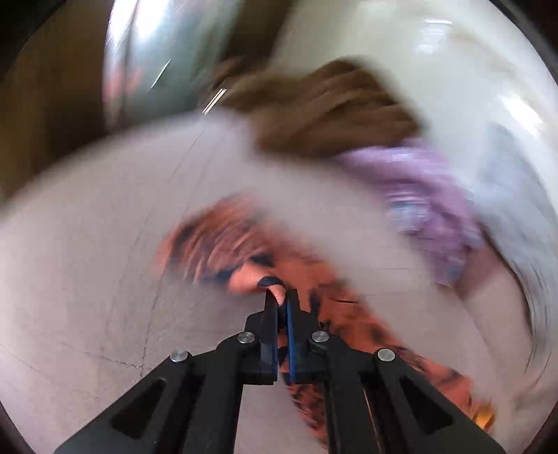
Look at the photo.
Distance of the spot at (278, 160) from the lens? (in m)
0.314

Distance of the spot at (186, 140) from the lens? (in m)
0.280

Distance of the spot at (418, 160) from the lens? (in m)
0.313

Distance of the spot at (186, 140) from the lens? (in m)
0.280

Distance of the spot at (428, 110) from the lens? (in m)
0.447

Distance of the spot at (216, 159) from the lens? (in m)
0.273

